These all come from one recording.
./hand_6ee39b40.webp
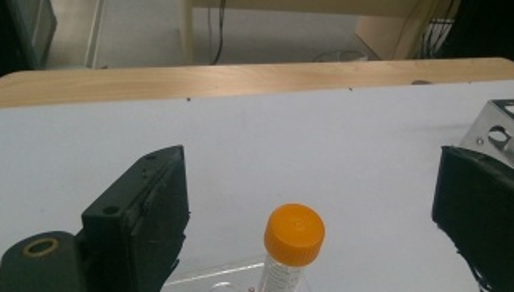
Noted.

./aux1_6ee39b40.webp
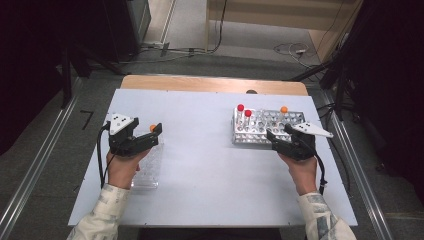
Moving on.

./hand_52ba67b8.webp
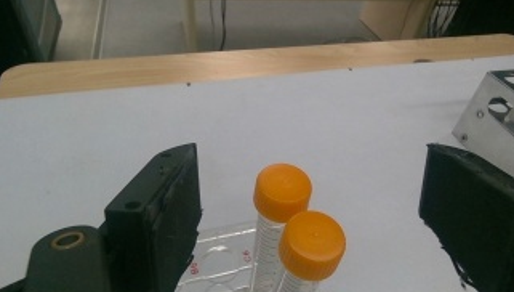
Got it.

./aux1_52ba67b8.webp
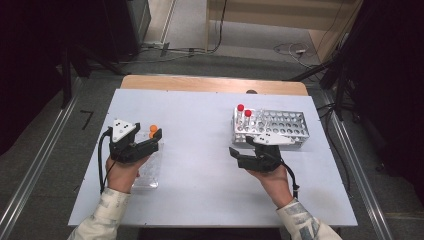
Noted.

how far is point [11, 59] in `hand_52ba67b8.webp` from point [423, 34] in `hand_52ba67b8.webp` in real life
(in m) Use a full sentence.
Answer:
The distance separating point [423, 34] in `hand_52ba67b8.webp` and point [11, 59] in `hand_52ba67b8.webp` is roughly 1.794 m.
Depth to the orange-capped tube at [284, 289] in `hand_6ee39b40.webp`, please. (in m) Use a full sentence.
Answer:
The distance from the camera to the orange-capped tube at [284, 289] in `hand_6ee39b40.webp` is 0.134 m.
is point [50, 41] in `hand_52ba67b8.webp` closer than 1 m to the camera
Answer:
Nope.
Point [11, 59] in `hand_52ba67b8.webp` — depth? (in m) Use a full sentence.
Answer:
The camera is separated from point [11, 59] in `hand_52ba67b8.webp` by 1.251 m.
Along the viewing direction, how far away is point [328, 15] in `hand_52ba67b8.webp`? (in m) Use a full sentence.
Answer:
By my estimate, point [328, 15] in `hand_52ba67b8.webp` is 2.317 m from the camera.
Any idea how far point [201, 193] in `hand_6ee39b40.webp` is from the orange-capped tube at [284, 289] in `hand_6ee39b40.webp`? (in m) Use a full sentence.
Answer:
The orange-capped tube at [284, 289] in `hand_6ee39b40.webp` lies at a distance from point [201, 193] in `hand_6ee39b40.webp` of about 0.161 m.
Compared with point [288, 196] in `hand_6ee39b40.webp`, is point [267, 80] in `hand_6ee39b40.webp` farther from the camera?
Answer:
Yep.
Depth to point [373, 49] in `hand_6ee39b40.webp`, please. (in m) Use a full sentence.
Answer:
The range from the camera to point [373, 49] in `hand_6ee39b40.webp` is 2.087 m.
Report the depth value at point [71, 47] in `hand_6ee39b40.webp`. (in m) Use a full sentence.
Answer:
The depth of point [71, 47] in `hand_6ee39b40.webp` is 1.772 m.
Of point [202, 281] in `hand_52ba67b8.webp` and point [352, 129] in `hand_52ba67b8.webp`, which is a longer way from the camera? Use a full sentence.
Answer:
When point [202, 281] in `hand_52ba67b8.webp` and point [352, 129] in `hand_52ba67b8.webp` are compared by camera distance, the farther is point [352, 129] in `hand_52ba67b8.webp`.
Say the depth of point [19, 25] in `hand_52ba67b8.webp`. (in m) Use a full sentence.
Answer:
From the lens, point [19, 25] in `hand_52ba67b8.webp` is about 1.216 m away.
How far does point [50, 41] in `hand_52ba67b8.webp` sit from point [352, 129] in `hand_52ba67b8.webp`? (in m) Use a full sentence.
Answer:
A string stretched from point [352, 129] in `hand_52ba67b8.webp` to point [50, 41] in `hand_52ba67b8.webp` would measure 1.630 m.
